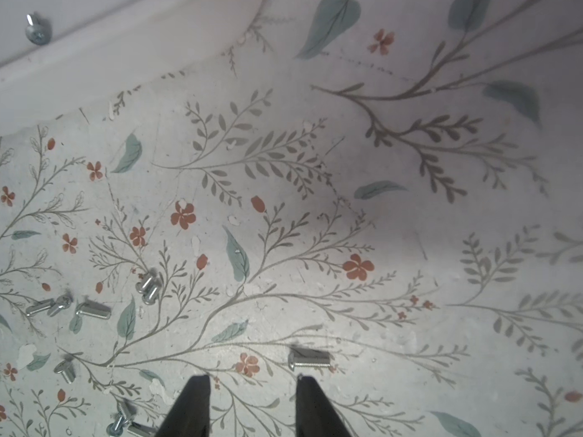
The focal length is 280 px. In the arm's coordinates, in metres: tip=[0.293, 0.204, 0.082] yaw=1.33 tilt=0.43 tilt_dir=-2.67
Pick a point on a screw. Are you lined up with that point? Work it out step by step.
Screw: pixel (300, 359)
Spot straight below the gripper: (288, 308)
Offset right in the picture ≈ 0.008 m
Offset up in the picture ≈ -0.028 m
Picture right, in the arm's axes = (cos(yaw), sin(yaw)) = (cos(1.33), sin(1.33)) = (0.238, 0.971)
Picture up, in the arm's axes = (-sin(yaw), cos(yaw)) = (-0.971, 0.238)
Move = offset right · picture right + offset up · picture up = 0.008 · (0.238, 0.971) + (-0.028) · (-0.971, 0.238) = (0.029, 0.001) m
Target = tip + move = (0.293, 0.204) + (0.029, 0.001) = (0.322, 0.205) m
Length of the move = √(0.029² + 0.001²) = 0.029 m
Lined up (within 0.02 m)? 0.029 ≥ 0.02, so no
